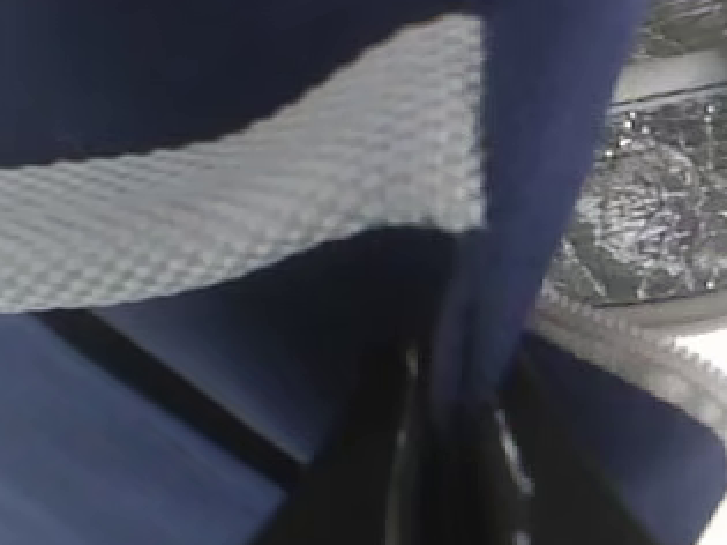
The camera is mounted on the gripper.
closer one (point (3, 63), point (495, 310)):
point (495, 310)
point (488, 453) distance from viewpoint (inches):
3.8
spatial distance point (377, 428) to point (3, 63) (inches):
2.4
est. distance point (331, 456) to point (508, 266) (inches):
0.9
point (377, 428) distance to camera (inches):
3.9
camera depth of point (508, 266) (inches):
3.9
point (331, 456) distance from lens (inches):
3.8
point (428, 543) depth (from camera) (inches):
3.8
